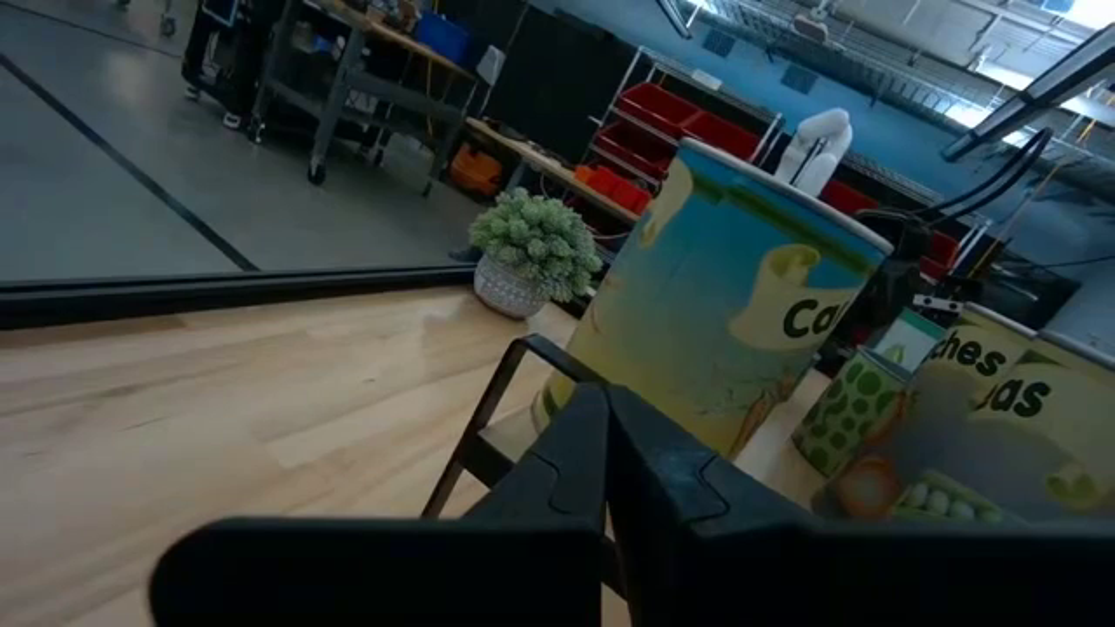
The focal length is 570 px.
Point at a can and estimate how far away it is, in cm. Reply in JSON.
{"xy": [744, 263], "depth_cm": 14.3}
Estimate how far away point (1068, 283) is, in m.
4.008
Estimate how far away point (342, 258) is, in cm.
270.0
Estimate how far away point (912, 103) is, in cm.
413.0
